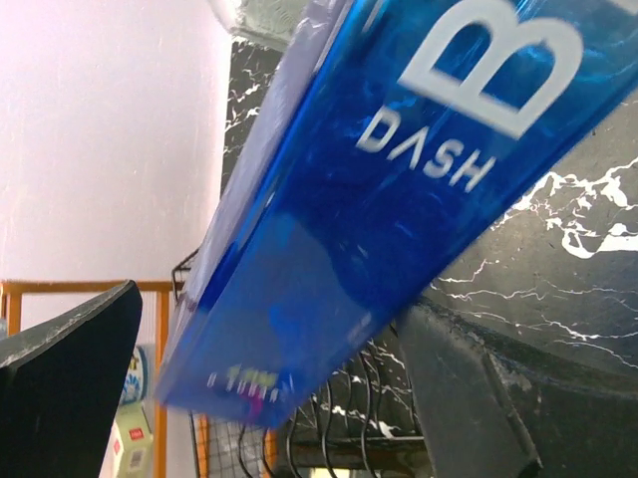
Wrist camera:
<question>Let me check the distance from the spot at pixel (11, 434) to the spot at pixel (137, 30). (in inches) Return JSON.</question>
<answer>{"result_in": 25.9}</answer>
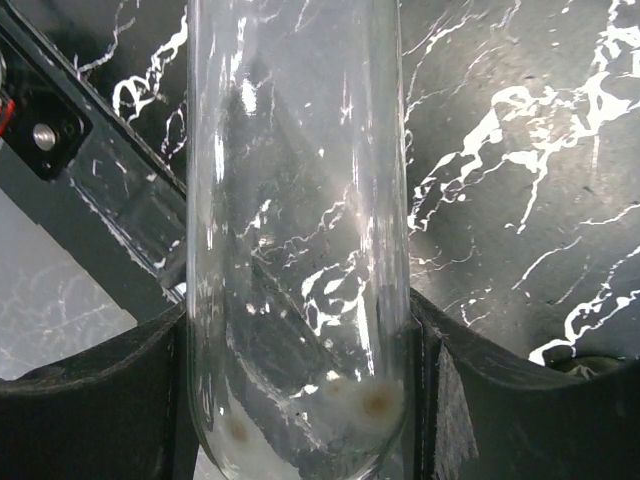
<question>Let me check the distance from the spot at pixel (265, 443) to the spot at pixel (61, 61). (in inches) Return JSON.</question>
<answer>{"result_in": 14.1}</answer>
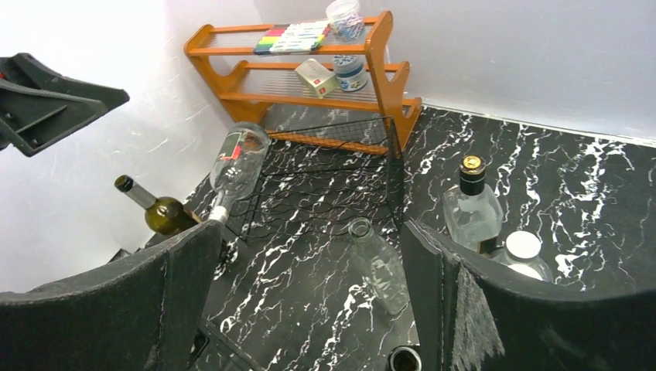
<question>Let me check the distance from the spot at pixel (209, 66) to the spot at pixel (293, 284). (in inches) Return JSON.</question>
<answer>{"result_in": 22.9}</answer>
